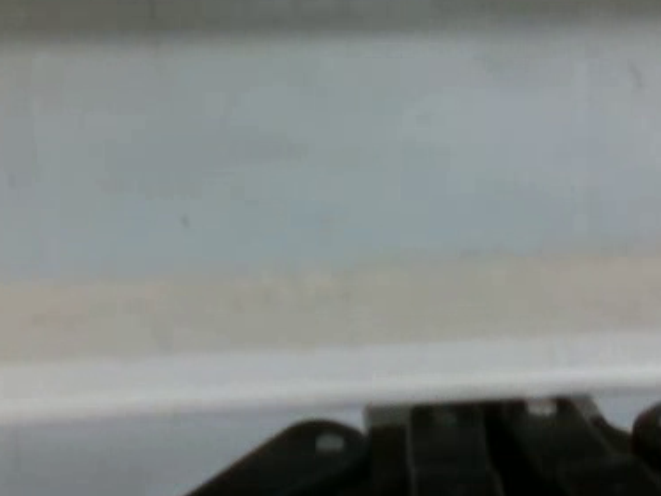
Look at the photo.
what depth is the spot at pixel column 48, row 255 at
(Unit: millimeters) 410 millimeters.
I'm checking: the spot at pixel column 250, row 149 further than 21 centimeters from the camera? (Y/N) Y.
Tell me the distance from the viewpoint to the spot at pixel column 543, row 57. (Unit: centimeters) 42.8 centimeters.
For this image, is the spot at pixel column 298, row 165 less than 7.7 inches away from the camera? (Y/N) N.
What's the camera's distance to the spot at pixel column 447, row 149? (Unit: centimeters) 42.5 centimeters.
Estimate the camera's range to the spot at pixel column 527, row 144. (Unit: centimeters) 42.8 centimeters.
